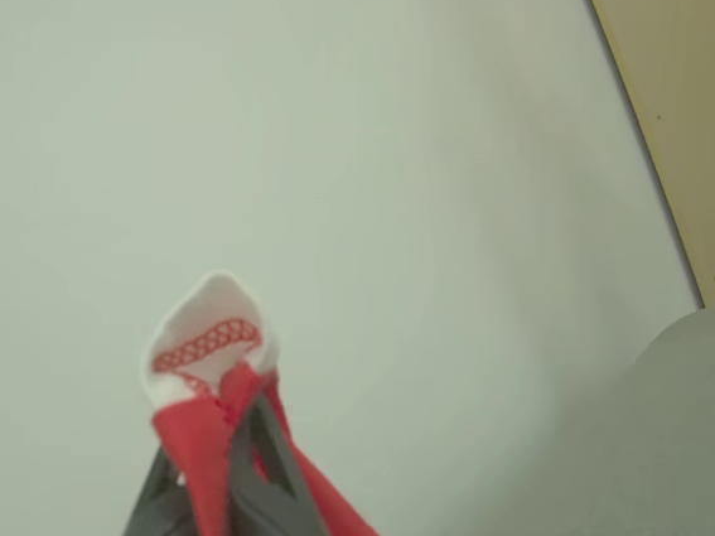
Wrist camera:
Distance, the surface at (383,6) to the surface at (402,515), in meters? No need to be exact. 0.89 meters.
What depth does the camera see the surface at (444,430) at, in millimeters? 1054 millimeters.
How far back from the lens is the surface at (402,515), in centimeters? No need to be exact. 95 centimeters.
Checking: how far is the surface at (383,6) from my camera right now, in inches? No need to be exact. 47 inches.
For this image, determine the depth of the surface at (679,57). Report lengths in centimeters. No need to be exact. 161 centimeters.
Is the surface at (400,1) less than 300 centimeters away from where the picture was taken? Yes.
